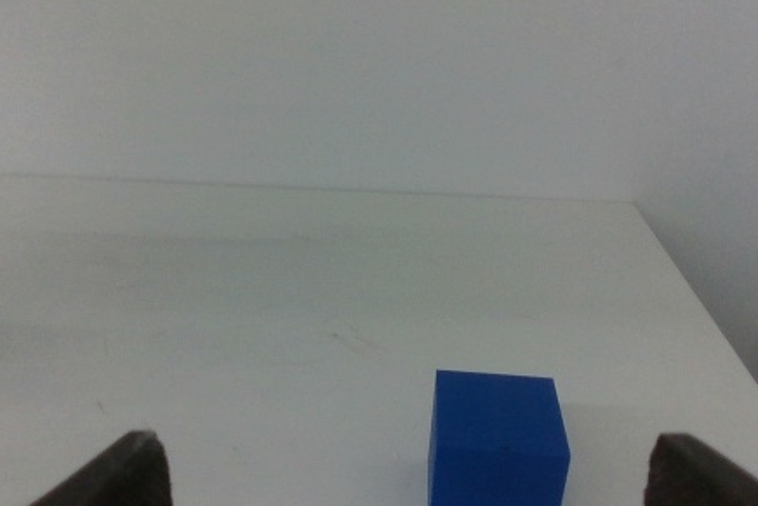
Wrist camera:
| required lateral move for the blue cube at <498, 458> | Right |
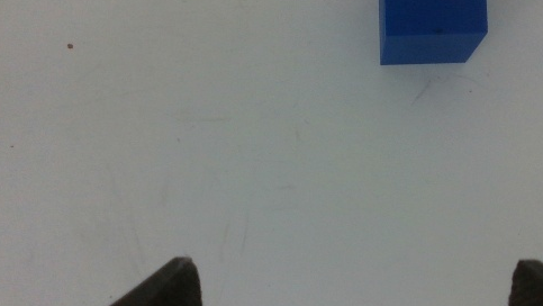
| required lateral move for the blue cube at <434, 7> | Right |
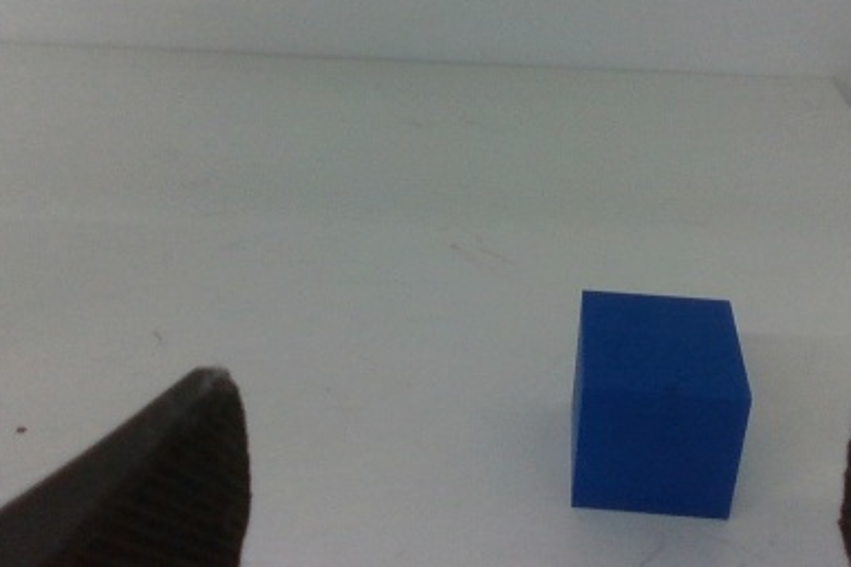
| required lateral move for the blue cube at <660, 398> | Right |
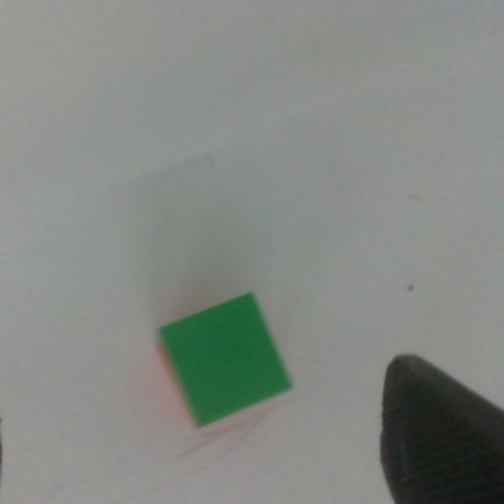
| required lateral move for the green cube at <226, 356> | Right |
